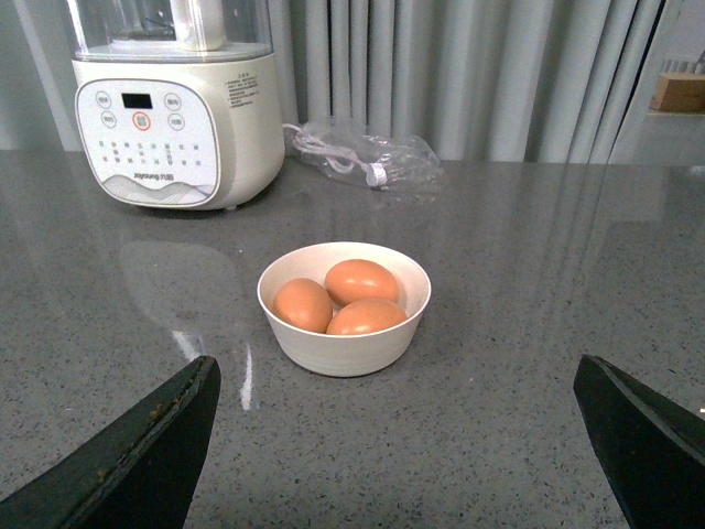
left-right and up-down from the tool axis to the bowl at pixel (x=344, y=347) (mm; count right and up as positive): -14, -102
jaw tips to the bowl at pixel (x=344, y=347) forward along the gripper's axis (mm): 128
